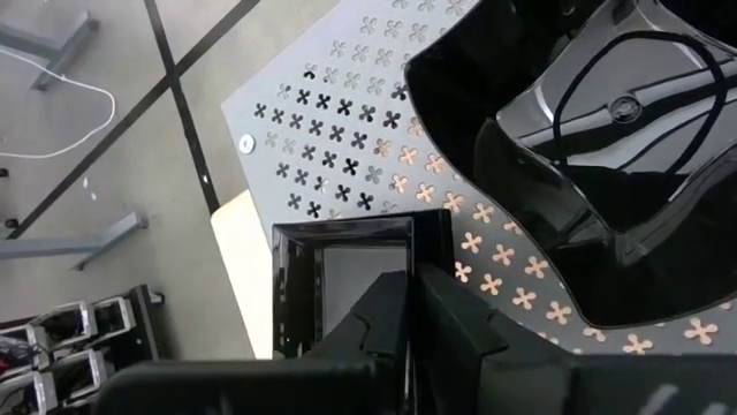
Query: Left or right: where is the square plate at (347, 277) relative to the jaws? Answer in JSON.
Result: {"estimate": "left"}
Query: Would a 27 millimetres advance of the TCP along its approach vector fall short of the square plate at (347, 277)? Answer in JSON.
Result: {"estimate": false}
